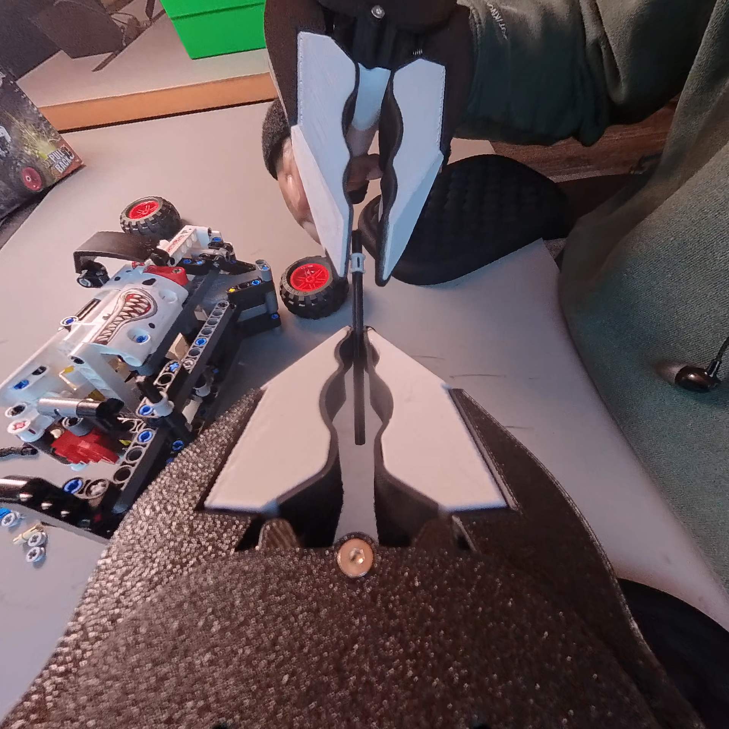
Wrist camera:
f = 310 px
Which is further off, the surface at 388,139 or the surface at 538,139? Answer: the surface at 538,139
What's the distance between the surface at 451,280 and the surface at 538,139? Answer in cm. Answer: about 16.8 cm
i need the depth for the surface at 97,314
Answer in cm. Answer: about 14.5 cm
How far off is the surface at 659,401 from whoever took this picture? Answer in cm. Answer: about 16.4 cm
